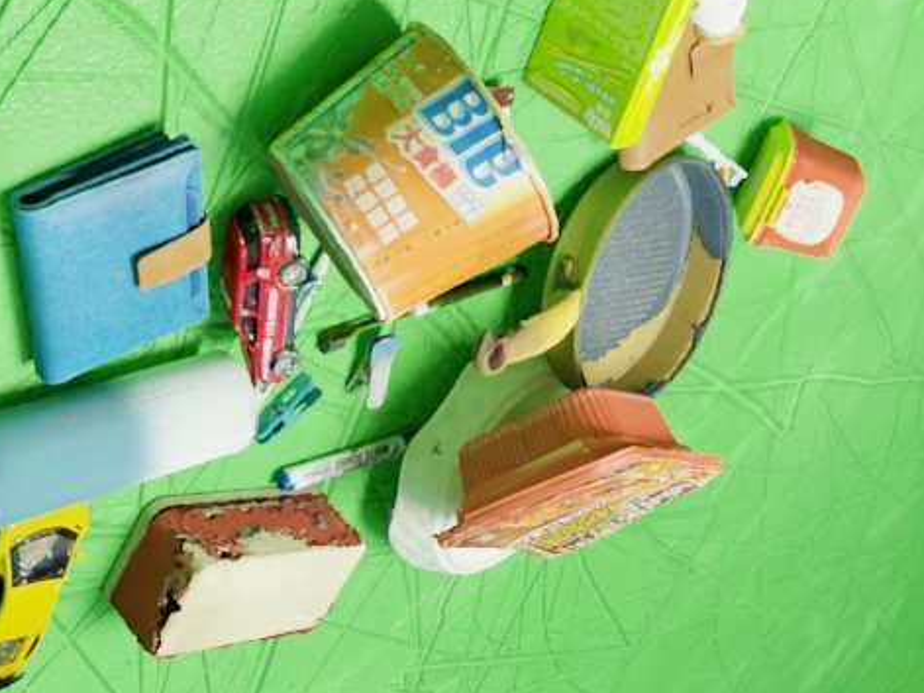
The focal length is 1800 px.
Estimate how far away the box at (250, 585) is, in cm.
119.4
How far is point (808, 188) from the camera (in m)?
1.380
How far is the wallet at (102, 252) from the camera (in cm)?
97.0
